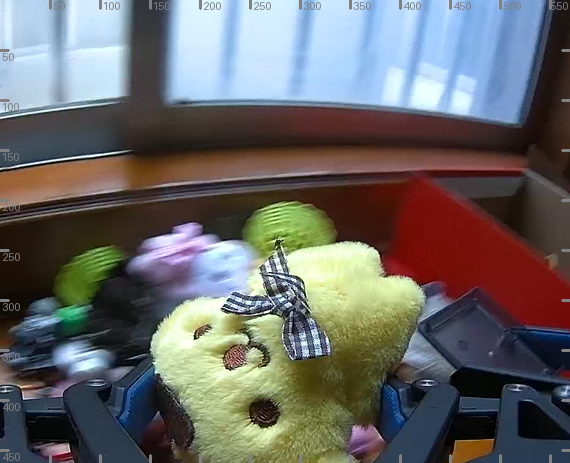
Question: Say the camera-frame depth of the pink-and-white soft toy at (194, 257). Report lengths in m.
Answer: Around 0.295 m

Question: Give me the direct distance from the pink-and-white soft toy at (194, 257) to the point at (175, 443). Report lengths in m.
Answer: Around 0.194 m

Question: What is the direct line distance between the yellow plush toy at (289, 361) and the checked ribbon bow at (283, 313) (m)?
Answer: Around 0.014 m

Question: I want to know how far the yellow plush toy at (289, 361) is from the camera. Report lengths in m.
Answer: Around 0.109 m

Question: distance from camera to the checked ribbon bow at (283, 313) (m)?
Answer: Around 0.116 m

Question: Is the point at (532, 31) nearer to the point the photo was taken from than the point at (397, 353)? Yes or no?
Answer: No

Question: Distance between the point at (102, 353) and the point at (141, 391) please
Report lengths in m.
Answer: Around 0.167 m

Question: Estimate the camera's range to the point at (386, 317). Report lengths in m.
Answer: Around 0.120 m

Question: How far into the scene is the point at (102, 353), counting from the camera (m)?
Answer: Around 0.250 m

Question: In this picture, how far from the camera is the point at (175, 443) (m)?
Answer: Around 0.110 m

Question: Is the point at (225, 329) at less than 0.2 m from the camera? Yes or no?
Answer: Yes

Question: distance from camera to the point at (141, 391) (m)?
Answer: Around 0.108 m

